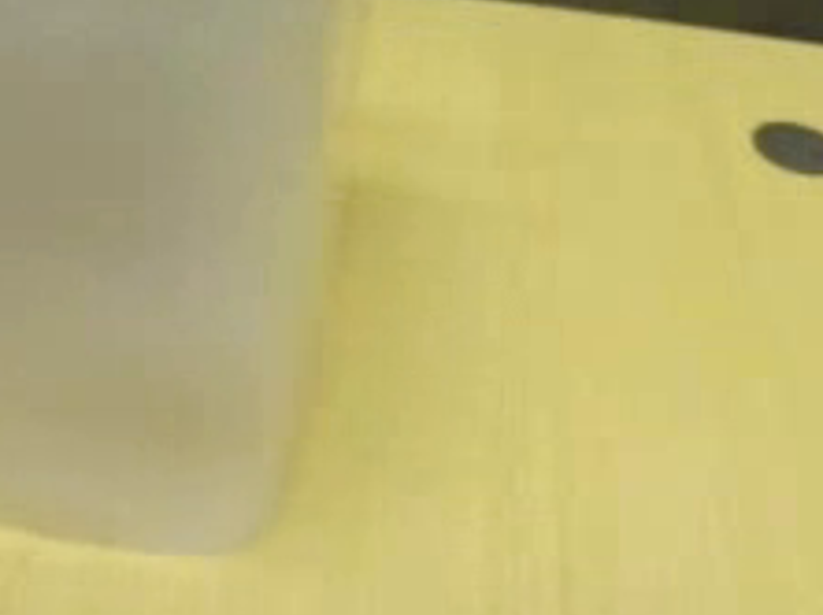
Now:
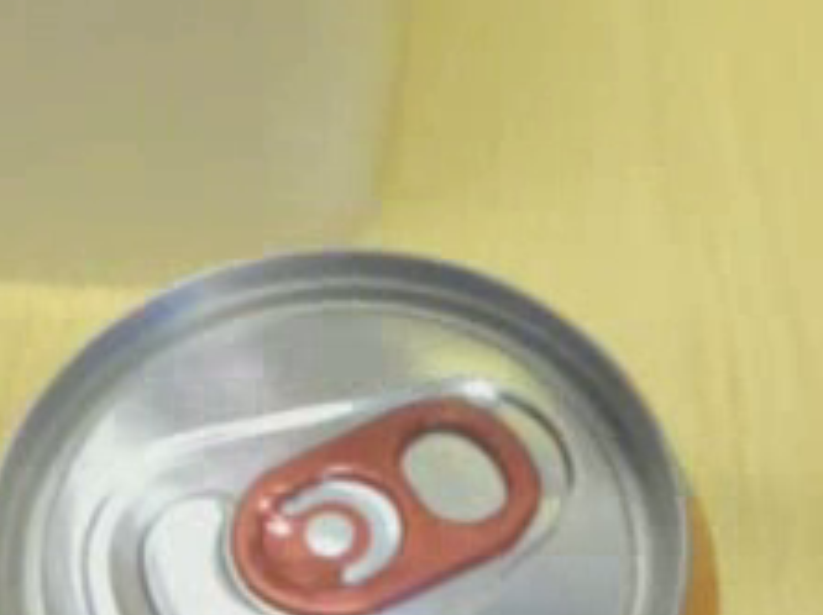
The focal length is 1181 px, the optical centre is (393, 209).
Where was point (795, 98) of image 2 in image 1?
[596, 445]
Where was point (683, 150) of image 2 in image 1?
[503, 481]
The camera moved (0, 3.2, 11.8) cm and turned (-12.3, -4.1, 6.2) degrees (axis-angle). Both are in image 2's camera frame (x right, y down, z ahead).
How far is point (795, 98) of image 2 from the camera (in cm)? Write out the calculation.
Match in image 1: (596, 445)
Lens distortion: too large to triangulate
Estimated depth: about 31.7 cm
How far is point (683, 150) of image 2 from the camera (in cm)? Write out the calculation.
Match in image 1: (503, 481)
Lens distortion: too large to triangulate
Estimated depth: about 30.4 cm
